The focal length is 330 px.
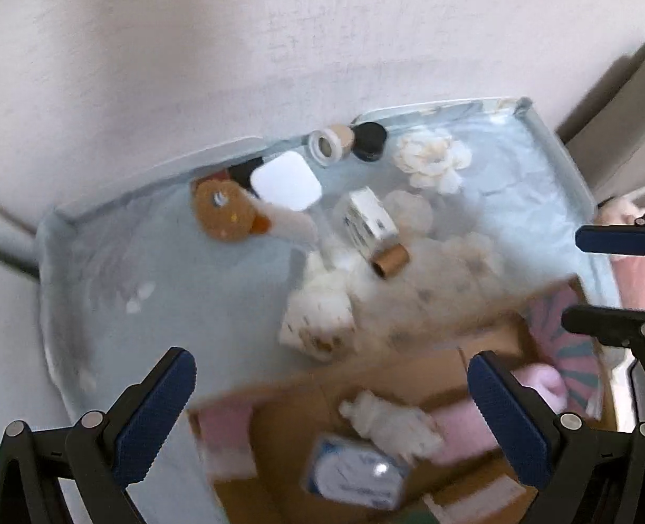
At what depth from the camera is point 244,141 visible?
0.277 metres

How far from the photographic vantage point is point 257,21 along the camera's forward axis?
0.162 m

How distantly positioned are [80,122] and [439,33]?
28.5 centimetres

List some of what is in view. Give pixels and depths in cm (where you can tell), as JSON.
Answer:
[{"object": "white square lid", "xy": [285, 181], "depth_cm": 31.2}, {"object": "brown plush", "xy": [222, 208]}, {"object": "cardboard tube", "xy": [390, 261], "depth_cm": 26.4}, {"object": "tape roll", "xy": [326, 145], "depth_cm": 29.7}, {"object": "black cap", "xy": [369, 139], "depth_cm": 29.1}, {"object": "blue-white packet", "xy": [359, 474], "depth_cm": 22.7}]

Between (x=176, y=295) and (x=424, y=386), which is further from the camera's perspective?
(x=176, y=295)

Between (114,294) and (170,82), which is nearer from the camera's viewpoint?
(170,82)

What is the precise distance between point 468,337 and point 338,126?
0.219 metres

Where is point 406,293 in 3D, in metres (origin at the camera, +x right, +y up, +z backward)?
(0.069, -0.026, -0.262)

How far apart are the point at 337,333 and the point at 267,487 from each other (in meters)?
0.159

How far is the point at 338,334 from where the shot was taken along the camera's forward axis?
268 mm

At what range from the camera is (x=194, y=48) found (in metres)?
0.169

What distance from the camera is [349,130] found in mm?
289

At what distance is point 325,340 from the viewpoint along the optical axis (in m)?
0.269

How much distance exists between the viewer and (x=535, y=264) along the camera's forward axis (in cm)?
23.9

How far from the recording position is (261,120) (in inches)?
10.08

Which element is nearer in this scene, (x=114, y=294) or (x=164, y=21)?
(x=164, y=21)

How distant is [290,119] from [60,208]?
254mm

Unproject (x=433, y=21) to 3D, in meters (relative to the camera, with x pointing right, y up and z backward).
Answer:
(0.078, 0.174, -0.176)
